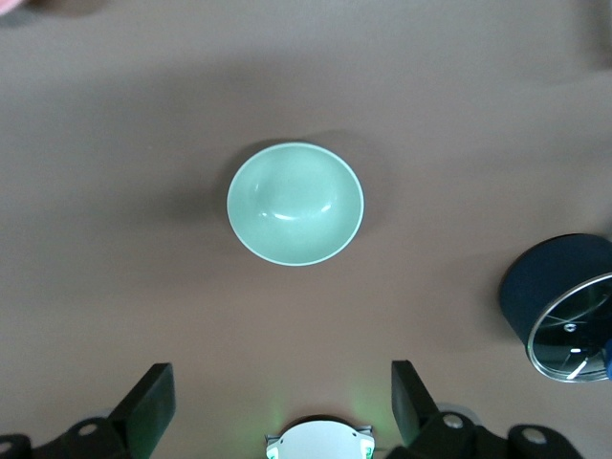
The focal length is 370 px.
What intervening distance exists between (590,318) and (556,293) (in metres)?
0.054

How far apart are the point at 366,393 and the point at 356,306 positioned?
185 millimetres

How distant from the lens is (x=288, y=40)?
33.8 cm

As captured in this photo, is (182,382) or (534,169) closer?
(534,169)

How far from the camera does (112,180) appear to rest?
0.401 meters

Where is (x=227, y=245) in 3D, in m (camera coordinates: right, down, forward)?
(-0.098, 0.017, 0.447)

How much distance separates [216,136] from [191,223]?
0.110 meters

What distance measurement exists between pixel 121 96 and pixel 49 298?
29.7 cm

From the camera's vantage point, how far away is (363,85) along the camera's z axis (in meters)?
0.359

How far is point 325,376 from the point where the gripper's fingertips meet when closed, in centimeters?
43.8

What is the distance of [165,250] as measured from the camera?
448 mm

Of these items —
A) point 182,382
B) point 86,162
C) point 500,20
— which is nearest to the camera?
point 500,20

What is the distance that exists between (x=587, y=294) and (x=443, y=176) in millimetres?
197

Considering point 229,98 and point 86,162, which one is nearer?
point 229,98

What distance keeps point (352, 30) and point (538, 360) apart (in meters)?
0.422

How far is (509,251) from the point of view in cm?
46.1

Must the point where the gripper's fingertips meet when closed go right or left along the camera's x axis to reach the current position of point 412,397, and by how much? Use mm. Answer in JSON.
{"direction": "right", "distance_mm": 45}

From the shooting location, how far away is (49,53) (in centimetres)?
33.8

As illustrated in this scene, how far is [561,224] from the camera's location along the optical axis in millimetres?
443

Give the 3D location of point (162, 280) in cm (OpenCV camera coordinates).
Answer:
(-18.6, 6.3, 47.0)

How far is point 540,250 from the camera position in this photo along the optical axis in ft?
1.470

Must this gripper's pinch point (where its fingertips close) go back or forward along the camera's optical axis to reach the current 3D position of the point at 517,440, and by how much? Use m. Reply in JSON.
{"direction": "back", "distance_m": 0.069}

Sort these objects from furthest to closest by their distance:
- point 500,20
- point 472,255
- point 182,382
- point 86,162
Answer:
1. point 182,382
2. point 472,255
3. point 86,162
4. point 500,20

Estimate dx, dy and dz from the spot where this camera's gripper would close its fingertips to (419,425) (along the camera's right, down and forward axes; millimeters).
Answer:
(45, 0, -50)

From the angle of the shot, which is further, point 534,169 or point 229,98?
point 534,169

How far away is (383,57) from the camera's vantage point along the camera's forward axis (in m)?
0.347

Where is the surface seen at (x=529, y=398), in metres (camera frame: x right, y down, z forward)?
(0.368, 0.279, 0.610)
